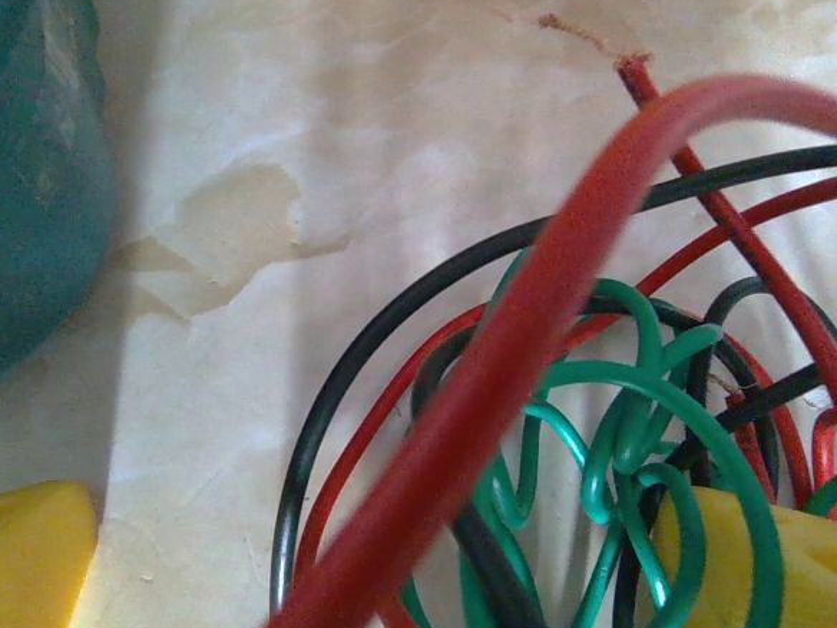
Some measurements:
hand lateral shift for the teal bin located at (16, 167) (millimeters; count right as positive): -43
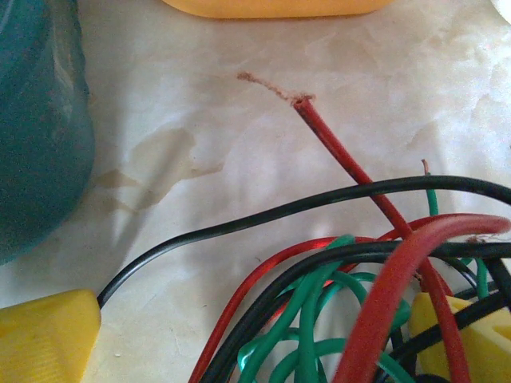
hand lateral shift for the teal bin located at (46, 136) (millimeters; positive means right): -49
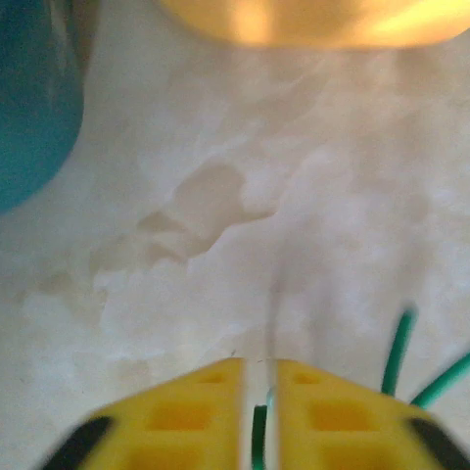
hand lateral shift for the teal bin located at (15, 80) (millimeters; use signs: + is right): -49
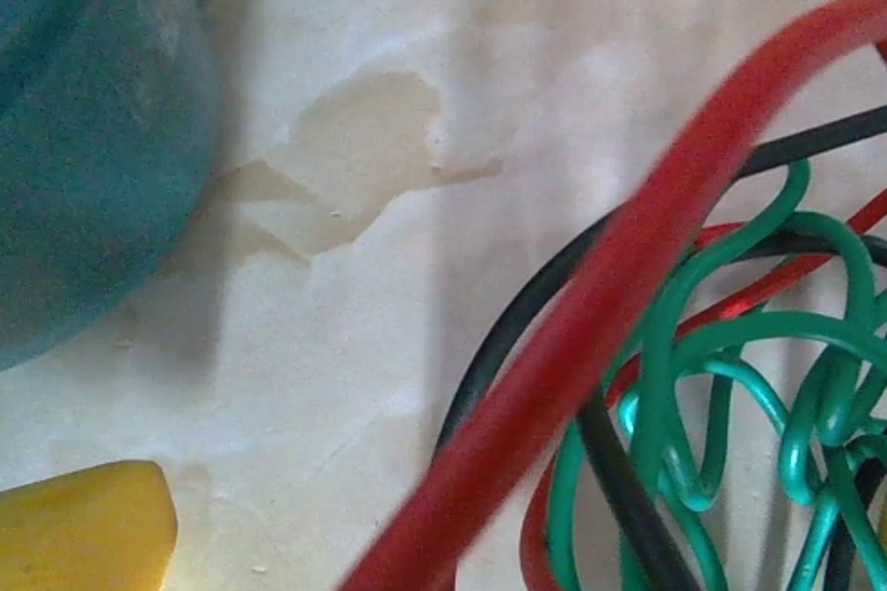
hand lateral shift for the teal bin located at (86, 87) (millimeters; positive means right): -42
